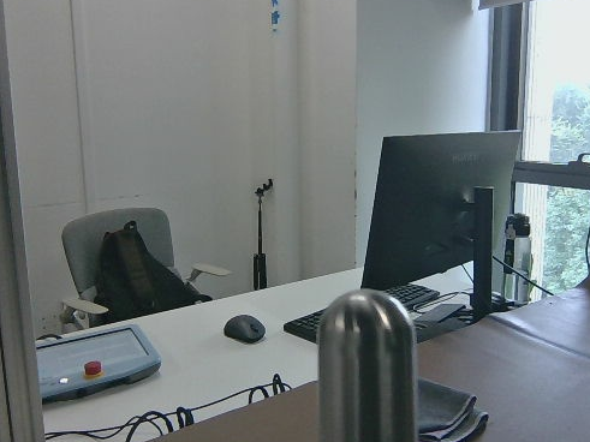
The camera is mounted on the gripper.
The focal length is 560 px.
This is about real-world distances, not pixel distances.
Tell me the distance between point <331, 281> and point <572, 414>.
=> Roughly 0.98m.
Checking: how far is point <572, 414> from my camera right now?
=> Roughly 0.72m.
Hey, which is nearer the camera, point <444, 311> or point <142, 225>?
=> Point <444, 311>.
Give me the range from the camera to point <295, 407>.
=> Roughly 0.77m.
